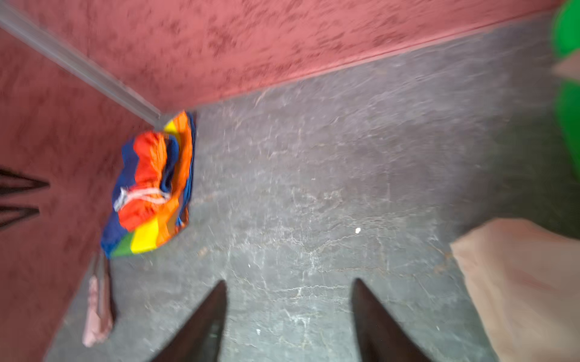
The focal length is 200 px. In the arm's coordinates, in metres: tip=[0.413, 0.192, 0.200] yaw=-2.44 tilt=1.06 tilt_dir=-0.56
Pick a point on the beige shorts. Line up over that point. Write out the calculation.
Beige shorts: pixel (518, 281)
Where the gripper would land: (359, 295)
Offset right in the picture ≈ 0.118 m
Offset up in the picture ≈ 0.005 m
Picture right, in the arm's axes = (cos(yaw), sin(yaw)) = (cos(-2.44), sin(-2.44)) = (-0.764, -0.645)
Picture up, in the arm's axes = (-sin(yaw), cos(yaw)) = (0.645, -0.764)
Move = offset right × picture right + offset up × picture up = 0.118 × (-0.764, -0.645) + 0.005 × (0.645, -0.764) = (-0.087, -0.080) m
New position = tip + move = (0.413, 0.192) + (-0.087, -0.080) = (0.326, 0.112) m
Length of the move = √((-0.087)² + (-0.080)²) = 0.118 m
Lined up before the move (within 0.02 m)? 0.118 ≥ 0.02, so no
